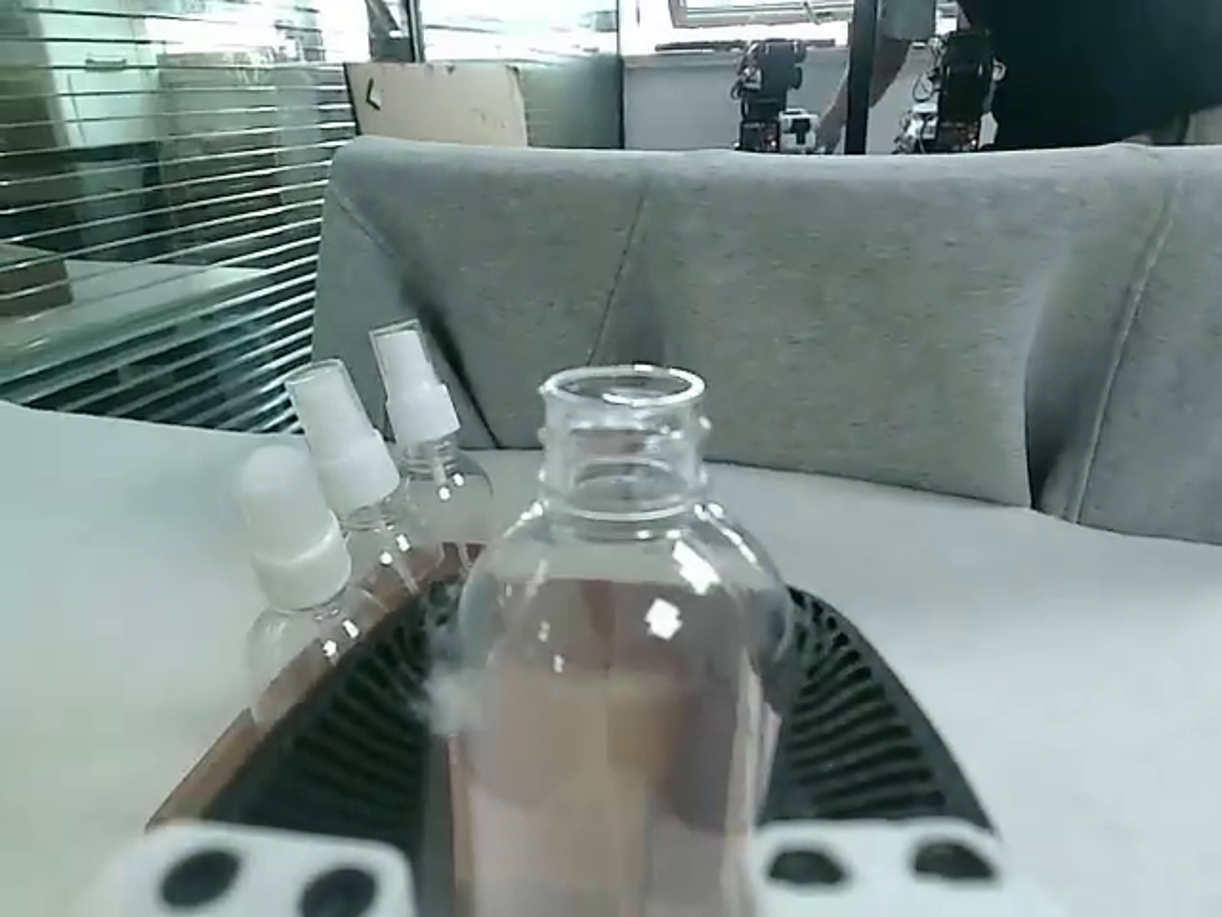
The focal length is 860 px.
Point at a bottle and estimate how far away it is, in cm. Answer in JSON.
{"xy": [625, 619], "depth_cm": 9.6}
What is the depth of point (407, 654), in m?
0.11
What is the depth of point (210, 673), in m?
0.37
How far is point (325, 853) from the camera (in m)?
0.07
